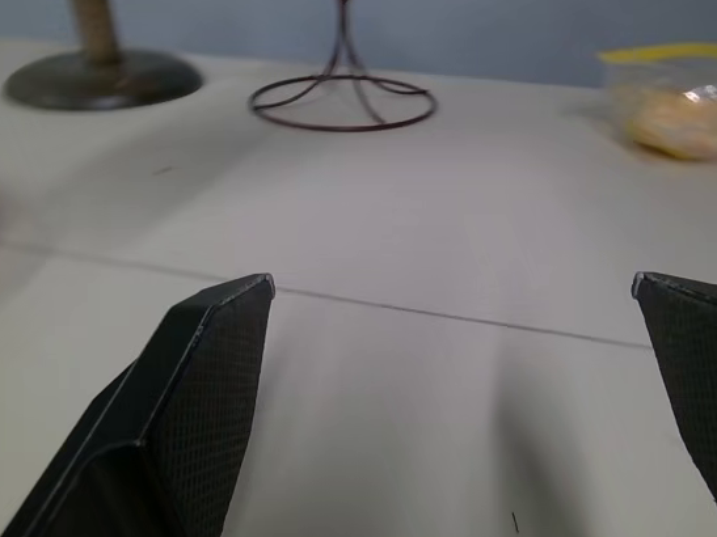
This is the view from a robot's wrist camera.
The camera sees the surface at 619,519 at a depth of 14 cm.
The camera sees the surface at 659,138 at a depth of 37 cm.
The camera sees the surface at 517,519 at a depth of 14 cm.
